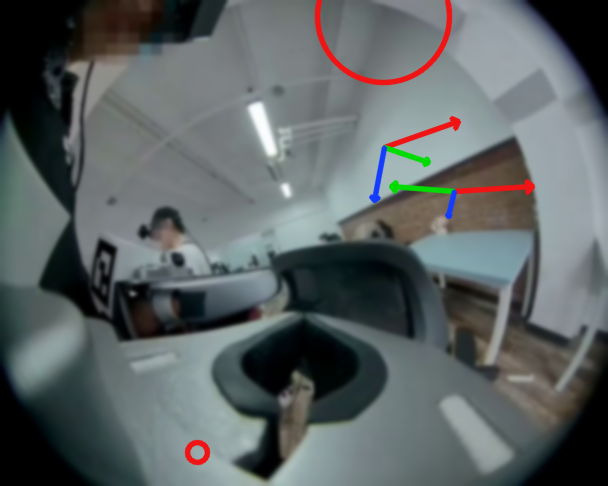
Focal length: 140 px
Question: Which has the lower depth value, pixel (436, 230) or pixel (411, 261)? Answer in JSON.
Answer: {"value": "pixel (411, 261)"}

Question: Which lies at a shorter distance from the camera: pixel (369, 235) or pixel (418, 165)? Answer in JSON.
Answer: {"value": "pixel (418, 165)"}

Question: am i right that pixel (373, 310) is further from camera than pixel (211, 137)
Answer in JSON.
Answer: {"value": false}

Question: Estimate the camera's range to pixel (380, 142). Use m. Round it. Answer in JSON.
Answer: {"value_m": 1.7}

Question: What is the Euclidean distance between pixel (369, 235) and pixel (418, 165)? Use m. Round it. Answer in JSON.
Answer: {"value_m": 1.2}

